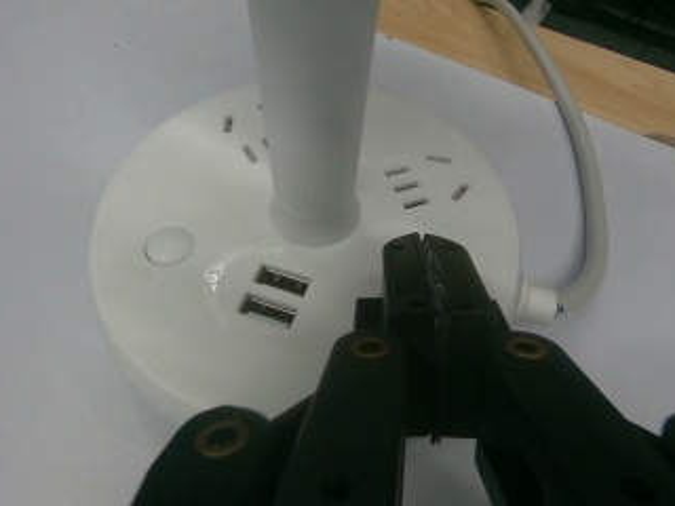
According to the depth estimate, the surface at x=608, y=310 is 14.6 cm from the camera.
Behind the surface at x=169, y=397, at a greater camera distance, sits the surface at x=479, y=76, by 11.0 cm.
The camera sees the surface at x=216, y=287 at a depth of 11.3 cm.
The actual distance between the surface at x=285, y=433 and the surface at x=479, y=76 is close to 19.7 cm.
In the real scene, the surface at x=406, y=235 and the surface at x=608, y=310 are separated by 8.0 cm, point to point.
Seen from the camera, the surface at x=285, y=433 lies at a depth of 6.4 cm.
